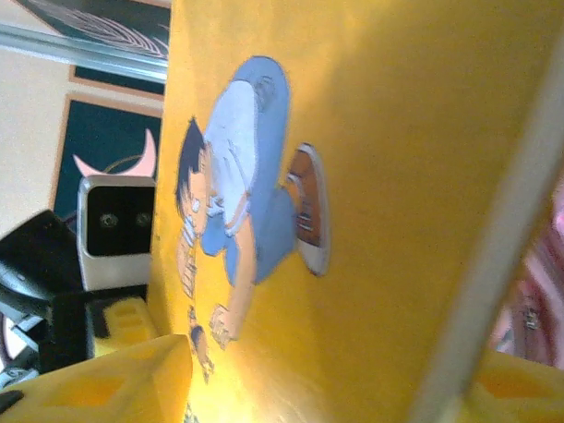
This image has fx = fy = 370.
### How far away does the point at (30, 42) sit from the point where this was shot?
28.5 inches

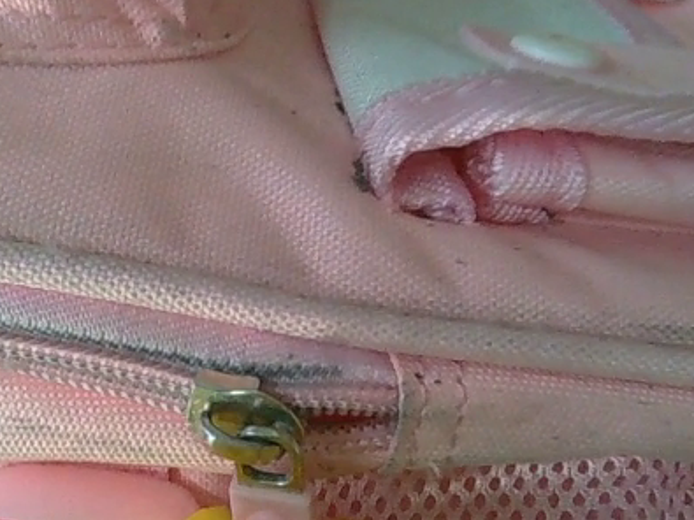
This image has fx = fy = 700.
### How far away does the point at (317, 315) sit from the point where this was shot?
3.2 inches

